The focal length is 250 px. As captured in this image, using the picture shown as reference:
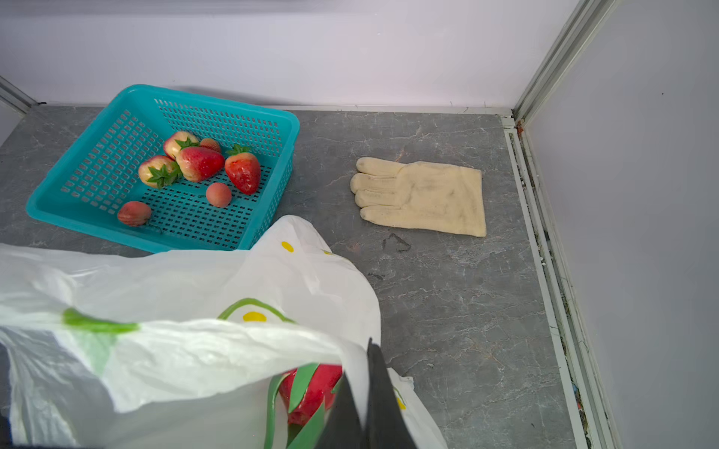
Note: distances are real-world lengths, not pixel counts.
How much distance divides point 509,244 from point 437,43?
37.0cm

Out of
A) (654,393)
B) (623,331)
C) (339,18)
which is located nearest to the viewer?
(654,393)

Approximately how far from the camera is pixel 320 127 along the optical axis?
0.555m

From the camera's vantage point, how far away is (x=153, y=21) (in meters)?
0.460

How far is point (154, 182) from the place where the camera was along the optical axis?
46.8 centimetres

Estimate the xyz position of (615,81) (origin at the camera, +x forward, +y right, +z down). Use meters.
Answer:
(0.373, 0.374, -0.187)

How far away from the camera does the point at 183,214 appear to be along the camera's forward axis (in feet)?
1.565

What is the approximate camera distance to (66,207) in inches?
15.82

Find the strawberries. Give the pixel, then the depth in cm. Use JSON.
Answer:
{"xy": [200, 163], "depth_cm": 46.5}

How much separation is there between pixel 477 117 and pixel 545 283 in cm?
34.5

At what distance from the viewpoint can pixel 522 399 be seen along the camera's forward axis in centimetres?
35.1

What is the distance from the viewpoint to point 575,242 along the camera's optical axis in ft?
1.433

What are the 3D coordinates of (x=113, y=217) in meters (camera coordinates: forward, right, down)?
(0.460, -0.458, 0.003)

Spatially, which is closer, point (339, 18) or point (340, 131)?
point (339, 18)

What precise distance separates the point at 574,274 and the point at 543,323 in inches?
4.43

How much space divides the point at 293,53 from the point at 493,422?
664 millimetres

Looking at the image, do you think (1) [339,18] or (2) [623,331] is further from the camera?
(1) [339,18]

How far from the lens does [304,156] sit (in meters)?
0.523
